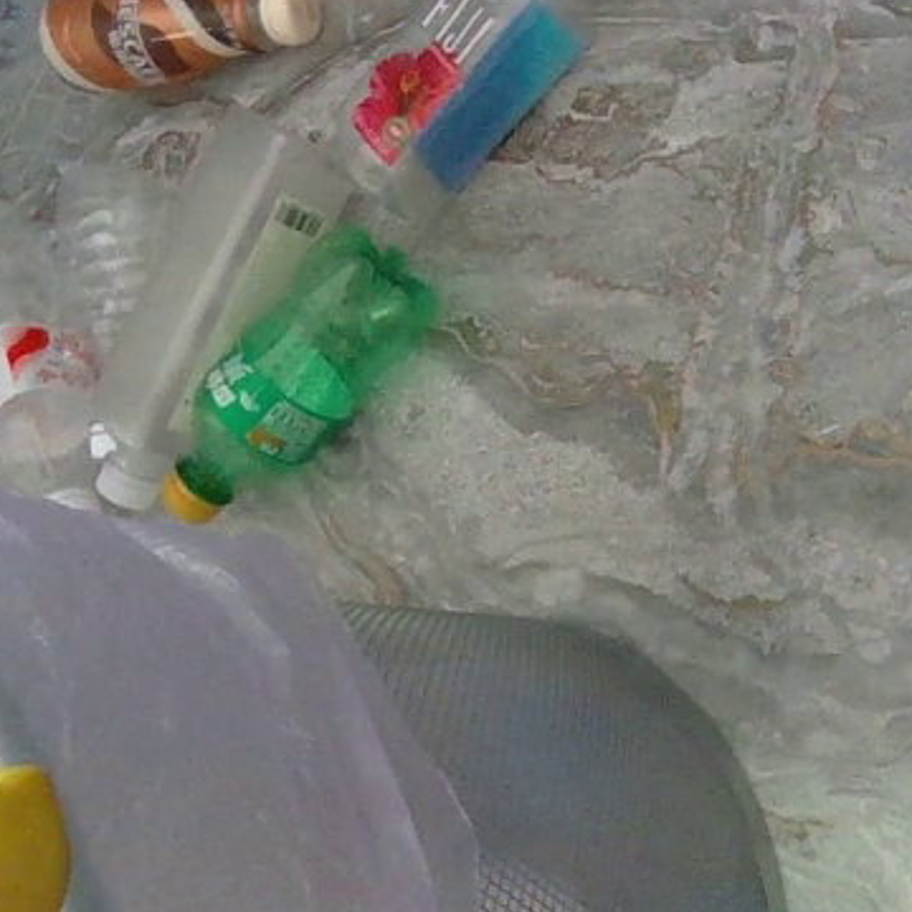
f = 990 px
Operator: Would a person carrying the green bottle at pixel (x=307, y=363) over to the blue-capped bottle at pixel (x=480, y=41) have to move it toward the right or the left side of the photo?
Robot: Right.
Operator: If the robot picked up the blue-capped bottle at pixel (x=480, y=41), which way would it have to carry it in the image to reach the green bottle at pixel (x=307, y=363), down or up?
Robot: Down.
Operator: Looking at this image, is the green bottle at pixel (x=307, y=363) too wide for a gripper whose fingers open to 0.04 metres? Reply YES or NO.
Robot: YES.
